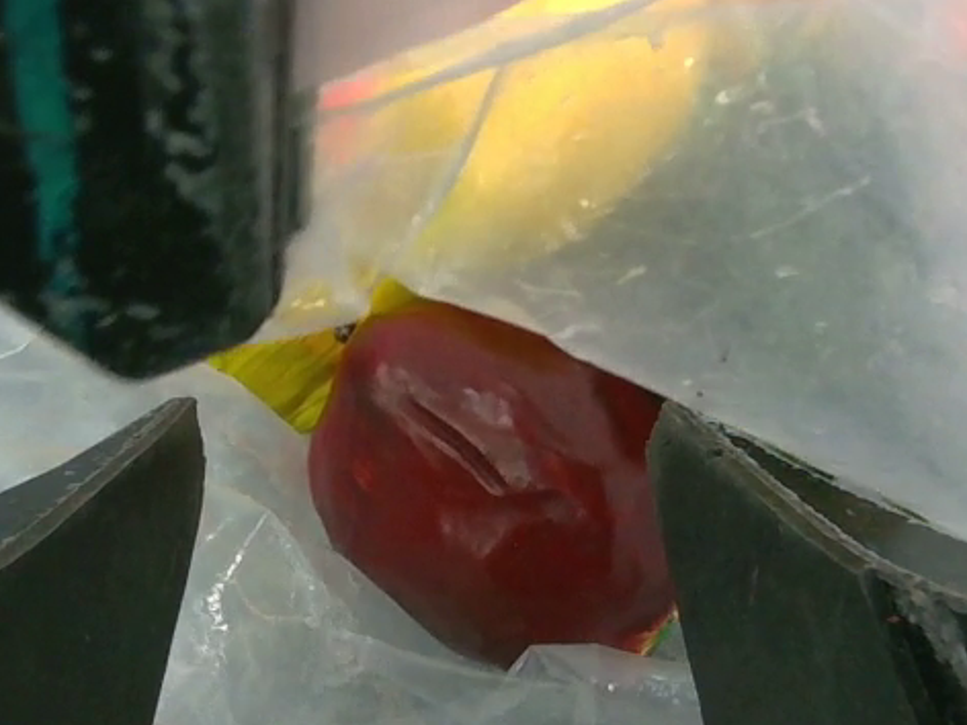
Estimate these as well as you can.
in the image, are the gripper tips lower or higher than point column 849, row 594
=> Higher.
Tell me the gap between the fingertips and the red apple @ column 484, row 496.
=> 1.9 cm.
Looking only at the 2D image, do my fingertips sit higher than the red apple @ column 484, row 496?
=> Yes.
